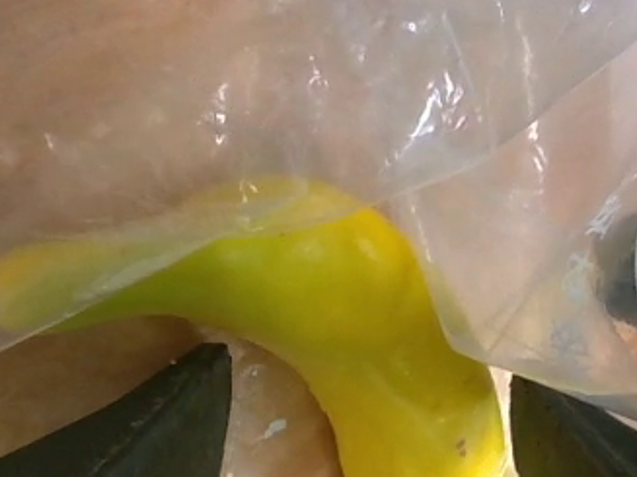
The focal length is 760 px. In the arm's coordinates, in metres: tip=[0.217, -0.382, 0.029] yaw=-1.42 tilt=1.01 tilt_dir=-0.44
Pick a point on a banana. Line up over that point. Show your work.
Banana: pixel (320, 281)
Going straight down, the gripper lands at: (364, 372)
Error right in the image ≈ -0.015 m
Error up in the image ≈ 0.020 m
Image right, in the arm's axes = (cos(yaw), sin(yaw)) = (cos(-1.42), sin(-1.42)) = (0.150, -0.989)
Image up, in the arm's axes = (-sin(yaw), cos(yaw)) = (0.989, 0.150)
Move = error right × image right + error up × image up = -0.015 × (0.150, -0.989) + 0.020 × (0.989, 0.150) = (0.018, 0.018) m
Target = tip + move = (0.217, -0.382) + (0.018, 0.018) = (0.235, -0.364) m
Length of the move = √(0.018² + 0.018²) = 0.025 m
Already lined up (within 0.02 m)? 0.025 ≥ 0.02, so no
